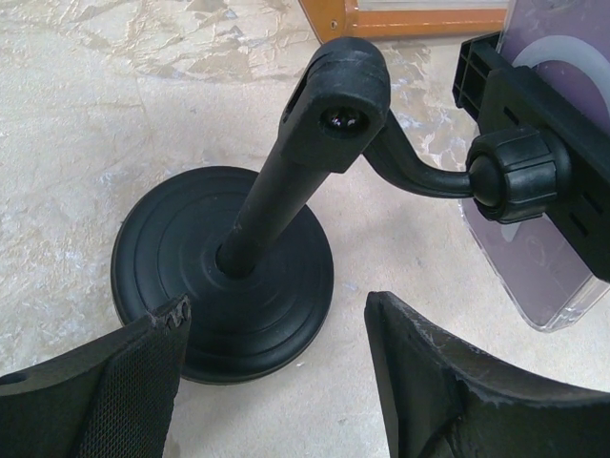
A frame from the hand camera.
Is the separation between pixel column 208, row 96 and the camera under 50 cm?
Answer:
yes
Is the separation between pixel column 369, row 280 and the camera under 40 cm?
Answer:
yes
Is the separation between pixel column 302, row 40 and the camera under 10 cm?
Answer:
no
